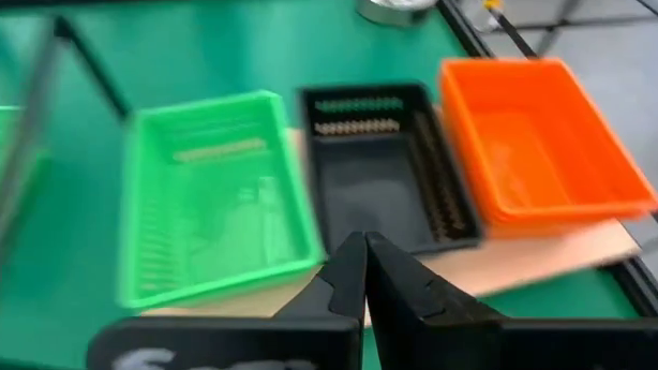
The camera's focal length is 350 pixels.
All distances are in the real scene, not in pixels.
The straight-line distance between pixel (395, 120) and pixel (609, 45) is two hundred twenty-seven centimetres.
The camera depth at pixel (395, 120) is thirty-three centimetres.
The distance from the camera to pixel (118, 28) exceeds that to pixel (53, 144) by thirteen centimetres.
